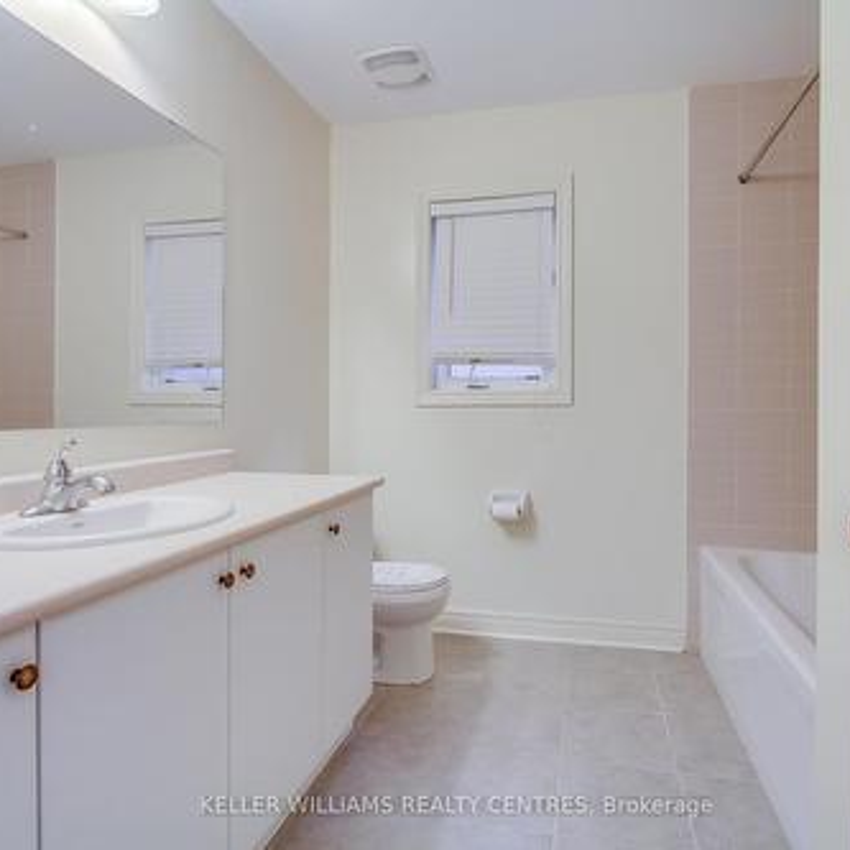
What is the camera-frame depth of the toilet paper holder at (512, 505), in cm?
262.5
